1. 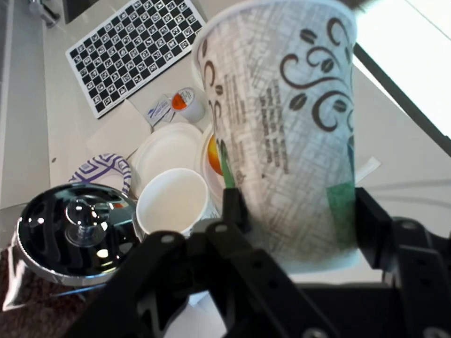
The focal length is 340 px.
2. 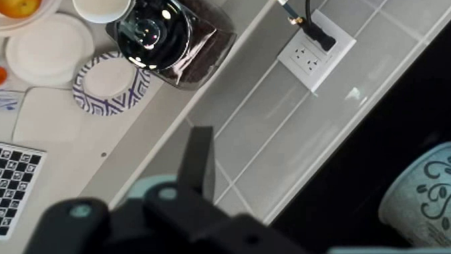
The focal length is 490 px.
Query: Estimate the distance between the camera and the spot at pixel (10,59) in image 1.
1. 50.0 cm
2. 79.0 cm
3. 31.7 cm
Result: 2
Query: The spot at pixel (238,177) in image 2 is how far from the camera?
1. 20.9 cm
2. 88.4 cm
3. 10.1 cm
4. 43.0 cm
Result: 2
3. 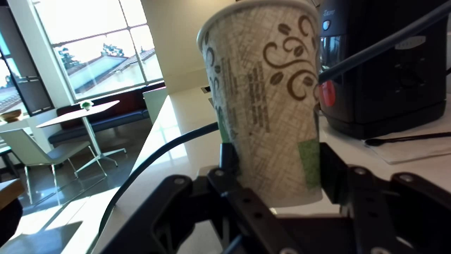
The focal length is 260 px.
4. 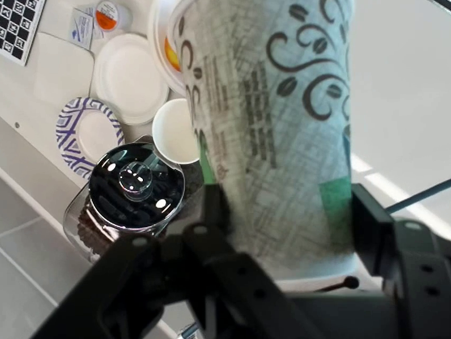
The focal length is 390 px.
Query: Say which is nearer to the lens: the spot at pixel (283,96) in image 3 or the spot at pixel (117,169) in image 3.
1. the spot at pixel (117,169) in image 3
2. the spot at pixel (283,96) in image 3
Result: 2
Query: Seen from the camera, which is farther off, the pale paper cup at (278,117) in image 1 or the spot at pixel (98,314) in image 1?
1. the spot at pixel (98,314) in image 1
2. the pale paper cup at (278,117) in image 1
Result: 2
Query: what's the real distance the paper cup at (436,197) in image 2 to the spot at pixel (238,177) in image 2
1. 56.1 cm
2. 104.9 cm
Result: 1
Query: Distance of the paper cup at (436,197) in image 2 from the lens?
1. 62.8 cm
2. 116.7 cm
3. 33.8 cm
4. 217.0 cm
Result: 3
